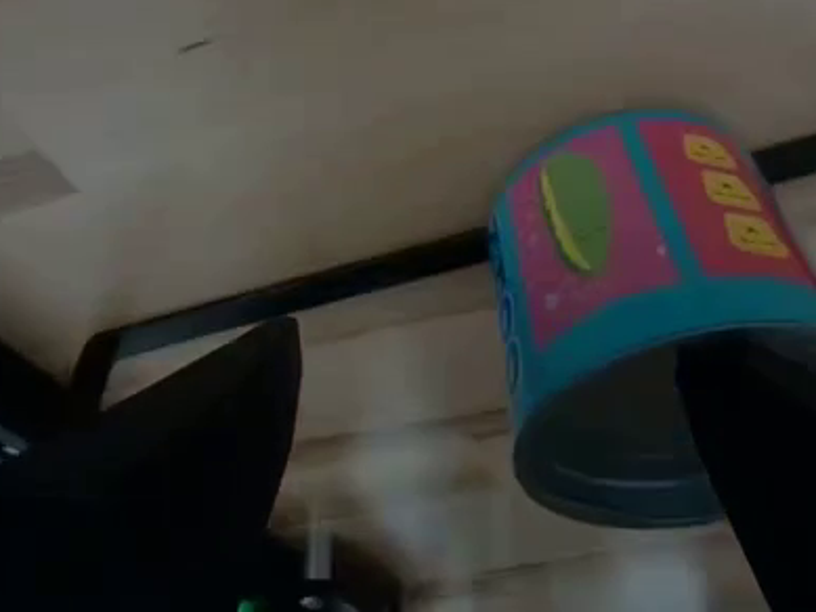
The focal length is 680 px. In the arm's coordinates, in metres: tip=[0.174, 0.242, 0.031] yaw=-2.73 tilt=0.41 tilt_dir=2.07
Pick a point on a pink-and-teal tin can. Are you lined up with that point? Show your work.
Pink-and-teal tin can: pixel (659, 307)
Spot straight below the gripper: (489, 223)
Gap right in the image ≈ 0.022 m
Gap up in the image ≈ 0.011 m, ignoring height (the point only appears below the landing spot because of the viewpoint)
Image right, in the arm's axes = (cos(yaw), sin(yaw)) = (cos(-2.73), sin(-2.73)) = (-0.916, -0.400)
Image up, in the arm's axes = (-sin(yaw), cos(yaw)) = (0.400, -0.916)
Move = gap right × image right + gap up × image up = 0.022 × (-0.916, -0.400) + 0.011 × (0.400, -0.916) = (-0.016, -0.019) m
Target = tip + move = (0.174, 0.242) + (-0.016, -0.019) = (0.158, 0.223) m
Length of the move = √((-0.016)² + (-0.019)²) = 0.025 m
Lined up (within 0.02 m)? 0.025 ≥ 0.02, so no
